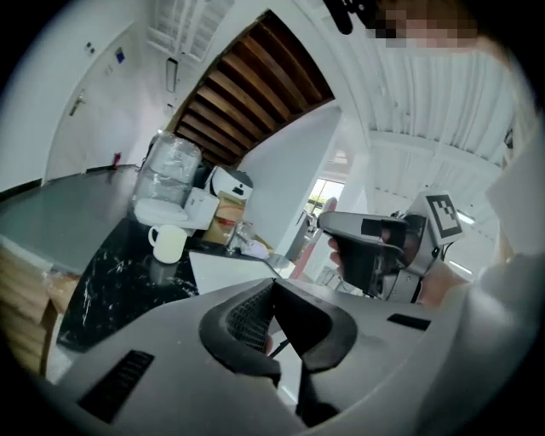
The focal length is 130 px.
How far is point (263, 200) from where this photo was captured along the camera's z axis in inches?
66.27

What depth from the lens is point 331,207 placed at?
7.06 inches

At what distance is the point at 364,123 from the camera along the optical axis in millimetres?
1247

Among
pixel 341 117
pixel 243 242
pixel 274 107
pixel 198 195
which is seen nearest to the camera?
pixel 243 242

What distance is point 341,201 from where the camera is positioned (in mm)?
1846

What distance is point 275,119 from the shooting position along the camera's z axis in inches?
67.00

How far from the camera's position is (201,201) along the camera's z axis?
109.0cm

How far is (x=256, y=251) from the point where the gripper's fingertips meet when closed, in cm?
63.1

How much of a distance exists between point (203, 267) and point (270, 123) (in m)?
2.065

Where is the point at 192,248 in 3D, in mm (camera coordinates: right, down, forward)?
(-343, 134, 487)

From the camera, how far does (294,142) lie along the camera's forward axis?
1.633 meters

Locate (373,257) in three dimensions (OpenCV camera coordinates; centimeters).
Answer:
(12.7, 5.2, 13.5)

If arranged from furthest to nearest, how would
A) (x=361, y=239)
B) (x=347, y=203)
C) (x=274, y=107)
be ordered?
(x=347, y=203)
(x=274, y=107)
(x=361, y=239)

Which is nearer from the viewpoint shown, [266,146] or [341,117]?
[341,117]

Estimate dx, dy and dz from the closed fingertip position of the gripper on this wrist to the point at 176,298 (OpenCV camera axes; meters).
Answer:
(-0.258, 0.159, 0.145)

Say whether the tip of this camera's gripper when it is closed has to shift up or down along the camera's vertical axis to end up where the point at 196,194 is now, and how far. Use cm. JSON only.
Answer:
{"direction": "up", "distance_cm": 27.5}

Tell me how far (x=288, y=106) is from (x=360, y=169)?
1.457m

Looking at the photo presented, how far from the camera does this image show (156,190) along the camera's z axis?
41.14 inches

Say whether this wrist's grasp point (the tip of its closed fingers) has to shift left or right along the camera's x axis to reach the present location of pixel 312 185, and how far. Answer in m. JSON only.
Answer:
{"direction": "right", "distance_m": 0.416}

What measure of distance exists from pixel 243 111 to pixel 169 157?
1.248m

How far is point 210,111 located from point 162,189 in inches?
53.99

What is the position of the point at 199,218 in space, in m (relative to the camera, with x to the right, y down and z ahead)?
(-0.689, 0.015, 1.119)

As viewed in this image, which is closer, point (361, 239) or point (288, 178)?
point (361, 239)

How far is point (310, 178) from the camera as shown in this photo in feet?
4.378

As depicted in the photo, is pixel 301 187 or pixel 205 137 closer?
pixel 301 187

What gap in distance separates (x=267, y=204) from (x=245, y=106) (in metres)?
1.399

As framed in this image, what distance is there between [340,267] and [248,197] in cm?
165.1
